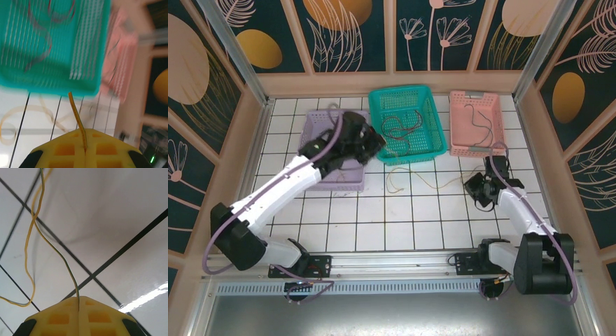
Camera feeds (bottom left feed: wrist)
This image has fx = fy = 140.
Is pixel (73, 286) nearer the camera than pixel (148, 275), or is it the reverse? pixel (148, 275)
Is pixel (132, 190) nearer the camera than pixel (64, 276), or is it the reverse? pixel (132, 190)
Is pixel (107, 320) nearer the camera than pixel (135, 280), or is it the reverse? pixel (107, 320)
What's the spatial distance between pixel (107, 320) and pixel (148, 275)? 5.9 cm
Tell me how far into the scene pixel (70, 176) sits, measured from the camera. 11.3 cm
